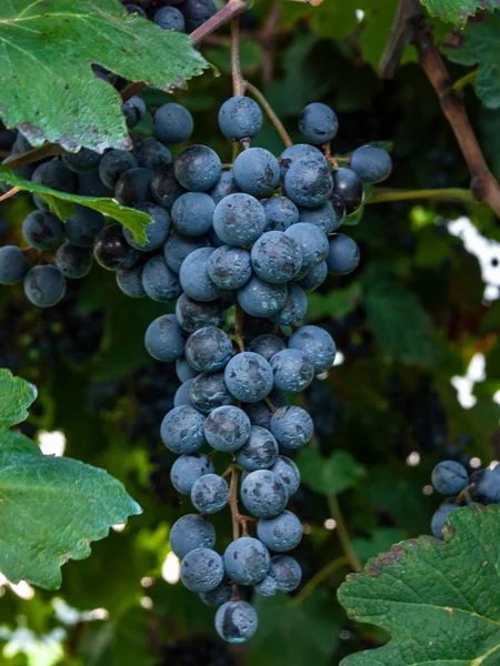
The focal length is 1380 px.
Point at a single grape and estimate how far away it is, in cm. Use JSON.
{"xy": [239, 220], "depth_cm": 41.1}
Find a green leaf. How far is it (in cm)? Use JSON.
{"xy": [329, 471], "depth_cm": 73.9}
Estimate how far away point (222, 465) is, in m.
0.428
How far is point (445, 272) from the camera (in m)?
0.879
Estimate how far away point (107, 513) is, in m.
0.405
